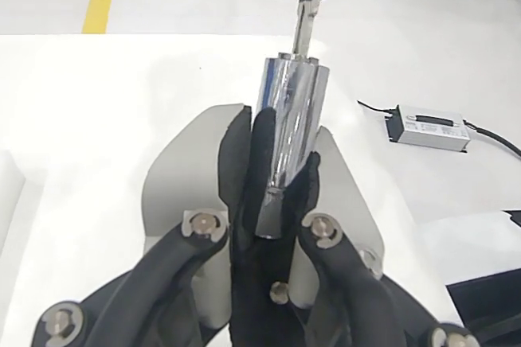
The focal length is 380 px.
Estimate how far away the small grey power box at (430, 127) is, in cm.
132.3
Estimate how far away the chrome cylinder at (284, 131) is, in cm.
11.0
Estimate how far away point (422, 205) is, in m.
1.22
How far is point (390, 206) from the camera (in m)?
0.43
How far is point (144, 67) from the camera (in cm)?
55.3
